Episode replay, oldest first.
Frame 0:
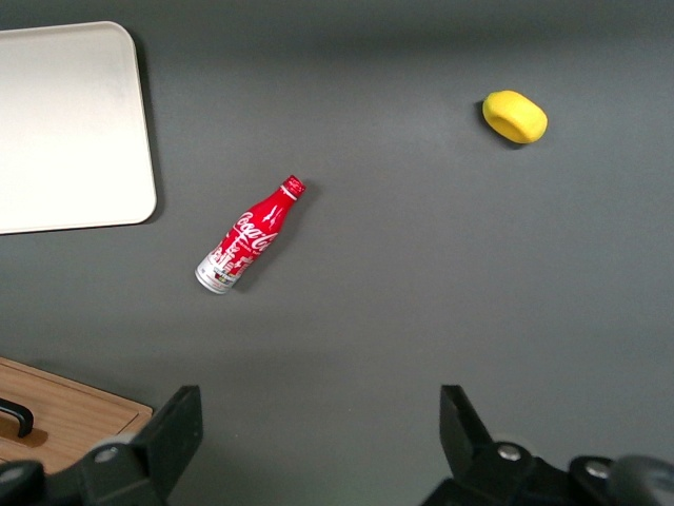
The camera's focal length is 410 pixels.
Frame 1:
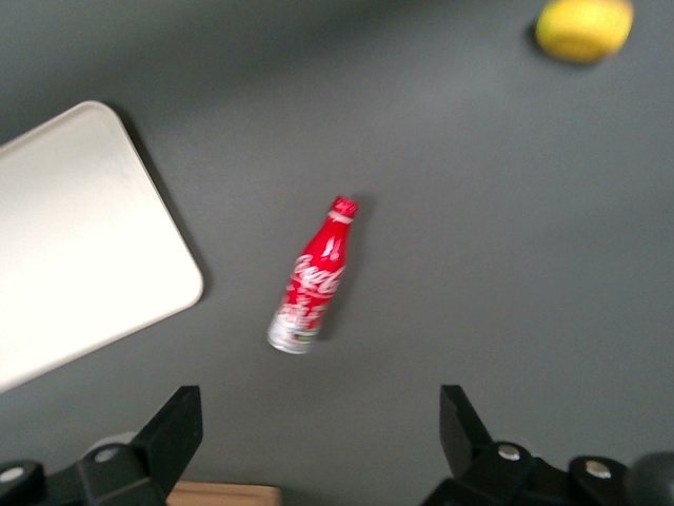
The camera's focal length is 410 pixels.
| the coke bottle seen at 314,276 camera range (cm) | 43.2 |
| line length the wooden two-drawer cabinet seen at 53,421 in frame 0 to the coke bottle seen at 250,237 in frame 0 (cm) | 36.5 |
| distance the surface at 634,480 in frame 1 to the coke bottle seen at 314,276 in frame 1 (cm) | 35.9 |
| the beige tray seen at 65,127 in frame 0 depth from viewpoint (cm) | 56.6 |
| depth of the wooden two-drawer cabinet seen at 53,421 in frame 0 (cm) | 53.8 |
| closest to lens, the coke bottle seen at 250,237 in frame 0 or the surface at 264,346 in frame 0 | coke bottle seen at 250,237 in frame 0 |
